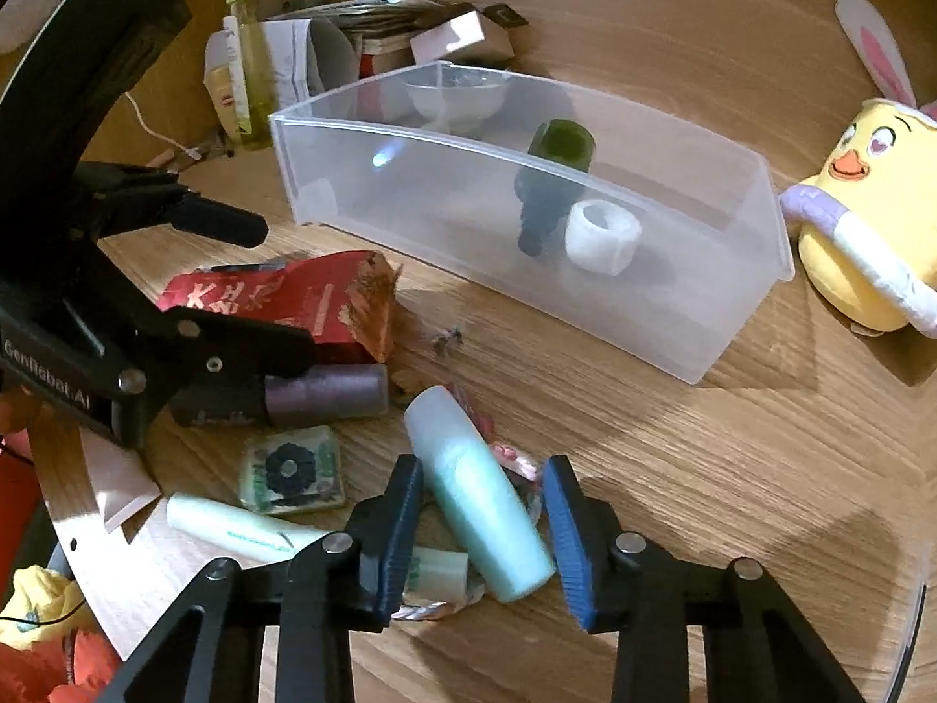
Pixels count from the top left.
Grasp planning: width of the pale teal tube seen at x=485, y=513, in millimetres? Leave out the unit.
21
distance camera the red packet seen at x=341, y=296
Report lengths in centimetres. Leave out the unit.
14.9
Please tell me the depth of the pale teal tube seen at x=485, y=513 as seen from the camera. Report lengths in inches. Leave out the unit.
4.2
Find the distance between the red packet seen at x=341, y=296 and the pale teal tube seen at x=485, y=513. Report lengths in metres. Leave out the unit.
0.098
